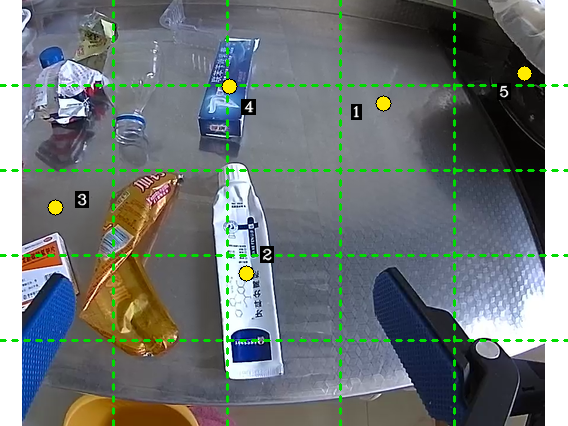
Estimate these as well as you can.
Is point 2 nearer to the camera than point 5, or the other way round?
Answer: Point 2
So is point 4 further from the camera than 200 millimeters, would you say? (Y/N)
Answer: Y
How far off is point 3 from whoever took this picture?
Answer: 270 millimeters
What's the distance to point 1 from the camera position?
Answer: 403 millimeters
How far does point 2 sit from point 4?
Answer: 183 millimeters
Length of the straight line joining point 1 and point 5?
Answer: 256 millimeters
